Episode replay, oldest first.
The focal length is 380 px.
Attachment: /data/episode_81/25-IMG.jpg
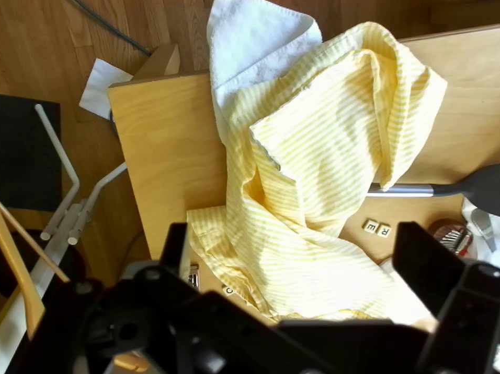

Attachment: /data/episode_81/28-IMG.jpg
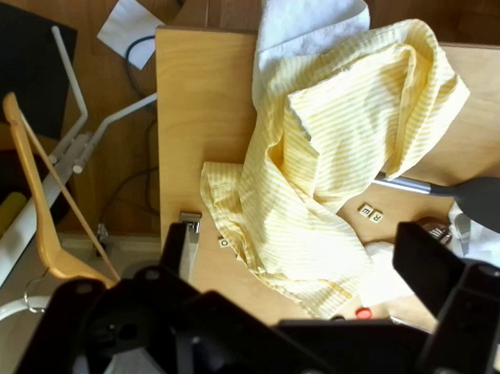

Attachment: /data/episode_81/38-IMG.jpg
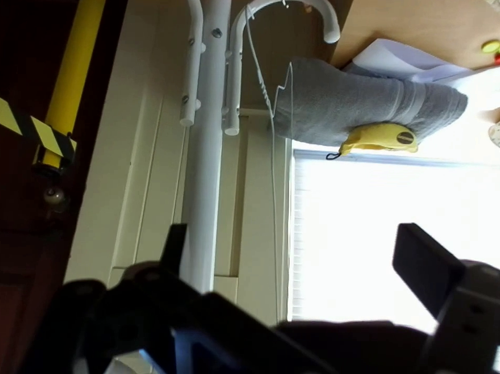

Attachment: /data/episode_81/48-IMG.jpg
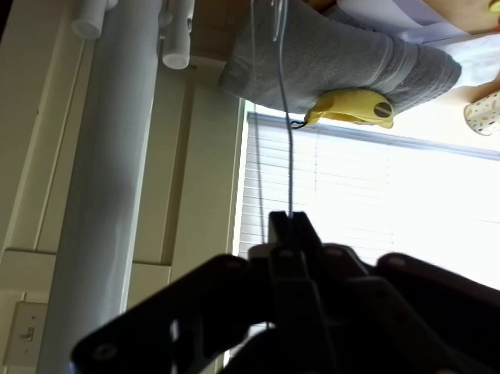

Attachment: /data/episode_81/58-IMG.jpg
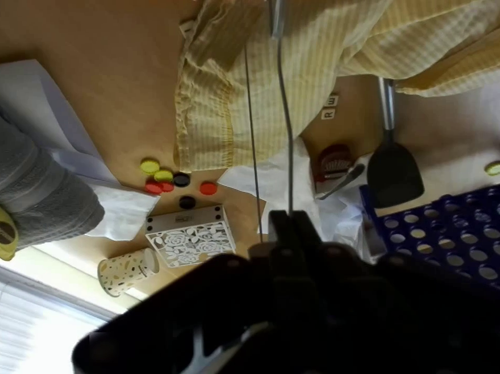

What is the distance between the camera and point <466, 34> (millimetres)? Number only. 455
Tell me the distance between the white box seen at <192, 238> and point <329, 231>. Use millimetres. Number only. 266
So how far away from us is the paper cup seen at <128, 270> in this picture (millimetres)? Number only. 769
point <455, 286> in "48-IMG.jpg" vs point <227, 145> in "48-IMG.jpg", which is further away point <227, 145> in "48-IMG.jpg"
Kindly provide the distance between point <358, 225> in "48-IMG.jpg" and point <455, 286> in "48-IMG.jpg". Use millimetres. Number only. 821
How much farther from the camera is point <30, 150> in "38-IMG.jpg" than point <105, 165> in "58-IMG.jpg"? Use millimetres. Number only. 480
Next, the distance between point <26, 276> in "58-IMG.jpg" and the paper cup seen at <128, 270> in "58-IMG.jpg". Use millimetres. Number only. 202
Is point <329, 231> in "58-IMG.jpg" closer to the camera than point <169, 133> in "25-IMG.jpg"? no
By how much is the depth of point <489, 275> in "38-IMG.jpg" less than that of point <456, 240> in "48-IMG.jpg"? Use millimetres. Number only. 843
